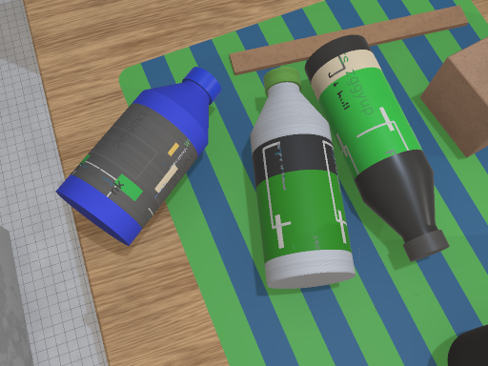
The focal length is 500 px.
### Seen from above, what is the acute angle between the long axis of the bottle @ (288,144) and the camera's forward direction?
9°

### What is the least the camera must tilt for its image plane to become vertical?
69°

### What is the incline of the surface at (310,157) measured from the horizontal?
13°

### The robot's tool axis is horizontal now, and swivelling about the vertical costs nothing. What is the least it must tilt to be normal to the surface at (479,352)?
2°

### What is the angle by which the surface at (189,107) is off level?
42°

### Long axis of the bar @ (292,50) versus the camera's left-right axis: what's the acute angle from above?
15°

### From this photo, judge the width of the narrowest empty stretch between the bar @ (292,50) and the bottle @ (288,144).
1.3 in

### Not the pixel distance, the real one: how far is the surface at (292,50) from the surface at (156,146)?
6.8 in

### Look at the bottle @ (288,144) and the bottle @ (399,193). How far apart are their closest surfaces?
0.2 in

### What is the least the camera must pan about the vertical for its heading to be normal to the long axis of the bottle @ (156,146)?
56°

